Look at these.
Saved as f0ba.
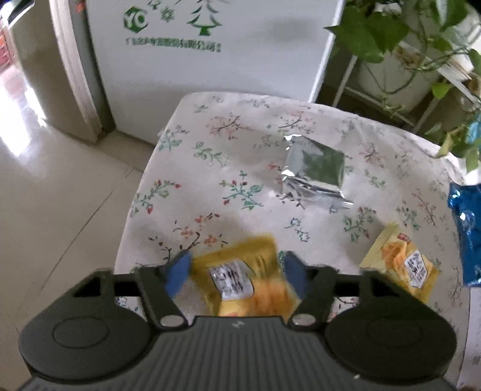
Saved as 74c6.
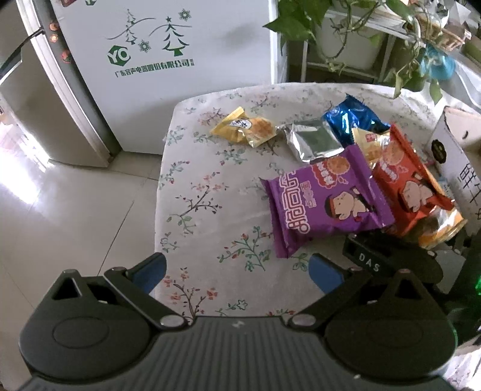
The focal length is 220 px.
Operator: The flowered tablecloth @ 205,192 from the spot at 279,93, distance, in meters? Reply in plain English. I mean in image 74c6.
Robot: The real-world distance between the flowered tablecloth @ 205,192 and the spot at 279,93 is approximately 0.240 m.
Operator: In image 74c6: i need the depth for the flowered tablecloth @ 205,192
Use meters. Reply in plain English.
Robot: By my estimate, the flowered tablecloth @ 205,192 is 0.247 m from the camera.
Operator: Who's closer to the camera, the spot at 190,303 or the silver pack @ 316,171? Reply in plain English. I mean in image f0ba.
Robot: From the camera's viewpoint, the closer of the spot at 190,303 and the silver pack @ 316,171 is the spot at 190,303.
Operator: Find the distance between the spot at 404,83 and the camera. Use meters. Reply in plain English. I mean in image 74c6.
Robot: Relative to the camera, the spot at 404,83 sits at a depth of 0.300 m.
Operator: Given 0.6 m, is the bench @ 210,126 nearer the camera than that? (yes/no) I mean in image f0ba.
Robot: yes
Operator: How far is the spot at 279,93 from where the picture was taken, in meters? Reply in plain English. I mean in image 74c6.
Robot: The spot at 279,93 lies at roughly 0.360 m from the camera.
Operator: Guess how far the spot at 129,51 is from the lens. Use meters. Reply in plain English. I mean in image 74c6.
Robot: By my estimate, the spot at 129,51 is 0.350 m from the camera.
